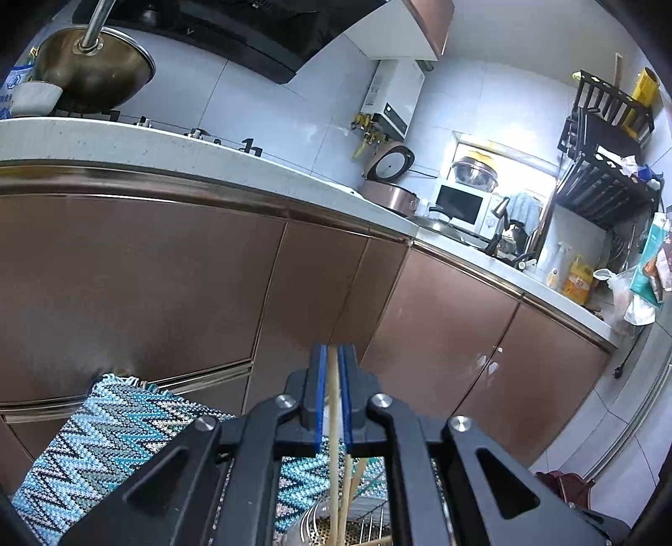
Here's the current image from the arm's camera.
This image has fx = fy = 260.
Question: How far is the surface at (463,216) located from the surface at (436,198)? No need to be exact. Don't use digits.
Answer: Twenty centimetres.

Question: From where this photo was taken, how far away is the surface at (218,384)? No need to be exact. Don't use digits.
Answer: Forty-six centimetres.

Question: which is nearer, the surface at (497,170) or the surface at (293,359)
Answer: The surface at (293,359).

